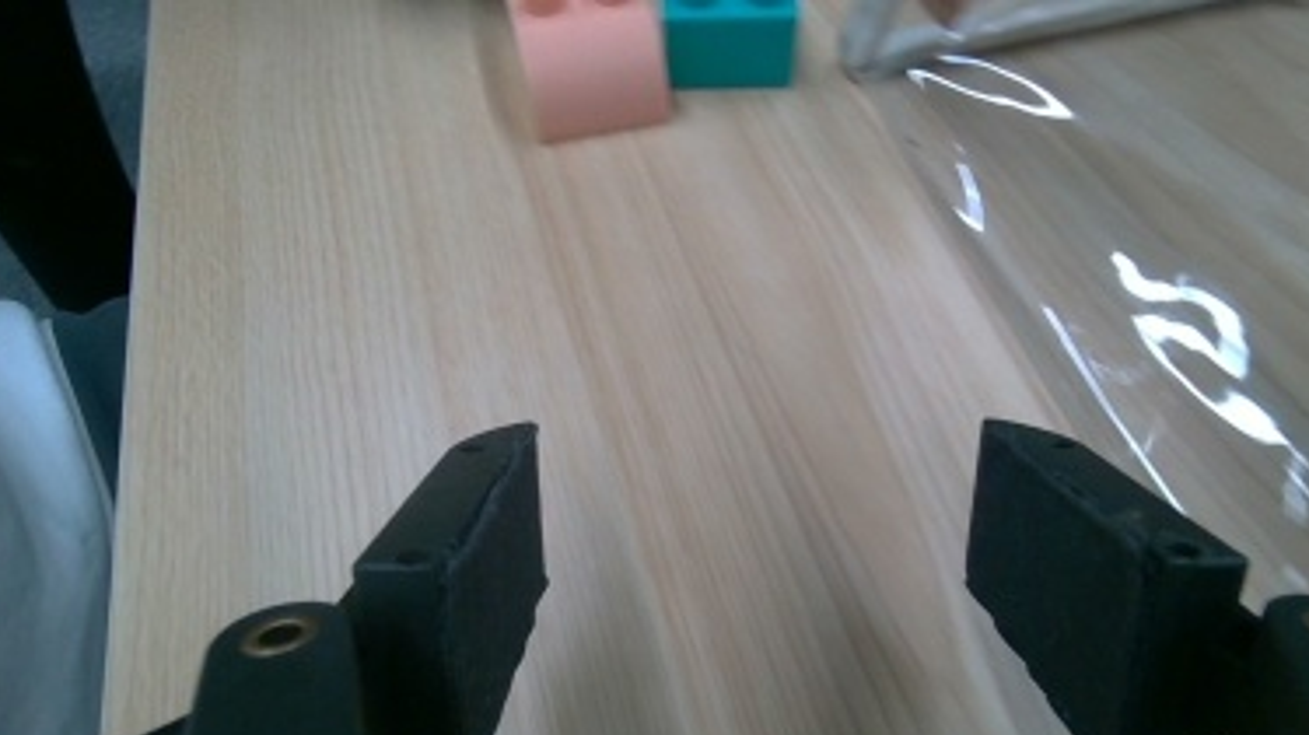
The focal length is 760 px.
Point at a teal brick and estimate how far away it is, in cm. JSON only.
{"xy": [733, 36], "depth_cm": 17.6}
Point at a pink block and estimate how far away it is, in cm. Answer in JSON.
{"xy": [586, 40], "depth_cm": 16.6}
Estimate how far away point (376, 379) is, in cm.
14.4
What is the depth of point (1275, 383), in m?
0.142
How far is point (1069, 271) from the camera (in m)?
0.156
